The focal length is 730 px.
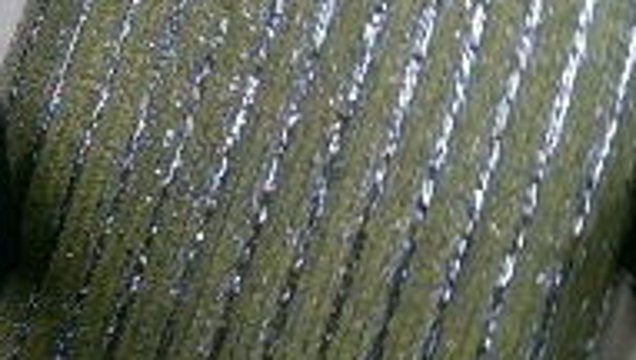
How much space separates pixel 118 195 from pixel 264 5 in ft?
0.10

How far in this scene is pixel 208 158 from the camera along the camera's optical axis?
0.287 ft

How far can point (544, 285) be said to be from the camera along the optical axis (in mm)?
88

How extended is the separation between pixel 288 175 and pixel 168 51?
21mm

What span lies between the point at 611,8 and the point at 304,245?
0.05 metres

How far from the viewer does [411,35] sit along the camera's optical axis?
87mm

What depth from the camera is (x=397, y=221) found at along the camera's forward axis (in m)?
0.09

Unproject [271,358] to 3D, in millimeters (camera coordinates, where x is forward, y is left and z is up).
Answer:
(88, 6, -21)

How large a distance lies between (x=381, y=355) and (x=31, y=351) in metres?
0.04

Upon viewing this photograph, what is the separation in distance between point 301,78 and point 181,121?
0.02 meters

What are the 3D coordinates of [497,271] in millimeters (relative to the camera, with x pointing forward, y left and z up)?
(87, -21, -10)

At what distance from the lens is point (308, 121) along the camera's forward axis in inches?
3.42

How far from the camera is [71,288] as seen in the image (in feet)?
0.29

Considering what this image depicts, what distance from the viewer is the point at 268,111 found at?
87 millimetres

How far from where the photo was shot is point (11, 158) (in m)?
0.09

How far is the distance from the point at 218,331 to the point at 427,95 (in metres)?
0.04

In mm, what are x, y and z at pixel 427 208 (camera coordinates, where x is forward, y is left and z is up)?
(87, -13, -3)

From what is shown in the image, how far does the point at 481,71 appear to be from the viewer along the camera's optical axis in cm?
8.7
